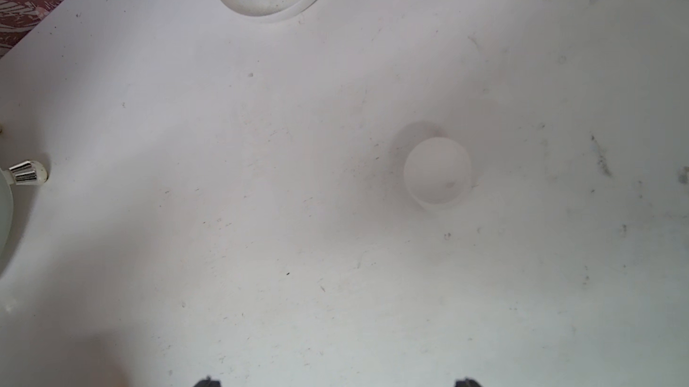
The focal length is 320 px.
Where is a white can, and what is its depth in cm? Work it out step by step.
Location: (437, 172)
Edge pixels: (422, 141), (453, 203)
Size in the image = √((453 − 422)² + (203 − 141)²) = 69 px
True size ≈ 3.3 cm
Depth = focal length × true size ÷ size in the image = 320 × 3.3 ÷ 69 = 15.3 cm
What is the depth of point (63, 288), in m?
0.31
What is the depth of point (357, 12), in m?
0.23
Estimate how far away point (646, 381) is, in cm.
14.8
